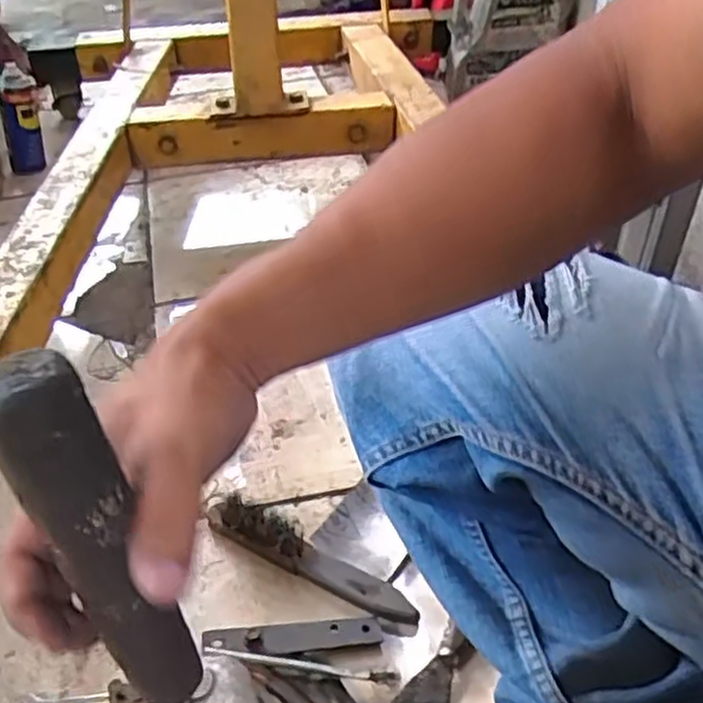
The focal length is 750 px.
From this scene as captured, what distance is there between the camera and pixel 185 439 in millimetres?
273

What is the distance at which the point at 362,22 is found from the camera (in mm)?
1505

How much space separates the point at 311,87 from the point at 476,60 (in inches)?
17.75

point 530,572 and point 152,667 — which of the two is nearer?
point 152,667

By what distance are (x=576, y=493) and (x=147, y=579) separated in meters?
0.224

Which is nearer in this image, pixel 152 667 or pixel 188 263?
pixel 152 667

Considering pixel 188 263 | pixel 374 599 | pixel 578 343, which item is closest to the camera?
pixel 578 343

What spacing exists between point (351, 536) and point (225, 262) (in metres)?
0.558

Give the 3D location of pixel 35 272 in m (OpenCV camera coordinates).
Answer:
(-0.357, -0.088, 0.833)

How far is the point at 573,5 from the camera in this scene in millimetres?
1431

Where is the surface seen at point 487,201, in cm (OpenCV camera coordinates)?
(5.7, -6.3, 32.9)

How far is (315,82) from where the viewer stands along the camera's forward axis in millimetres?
1757

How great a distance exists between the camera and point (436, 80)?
1685 millimetres

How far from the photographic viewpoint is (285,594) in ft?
2.336

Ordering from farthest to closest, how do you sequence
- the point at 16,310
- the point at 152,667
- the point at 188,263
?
the point at 188,263, the point at 16,310, the point at 152,667

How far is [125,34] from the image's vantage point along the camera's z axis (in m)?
1.416

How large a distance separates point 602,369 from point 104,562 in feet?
0.876

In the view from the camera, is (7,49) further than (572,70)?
Yes

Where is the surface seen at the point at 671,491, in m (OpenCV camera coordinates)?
(0.148, 0.066, 0.358)

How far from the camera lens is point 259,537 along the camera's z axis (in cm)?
71.6

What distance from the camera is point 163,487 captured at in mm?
261

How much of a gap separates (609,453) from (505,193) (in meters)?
0.141

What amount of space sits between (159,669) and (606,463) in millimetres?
231
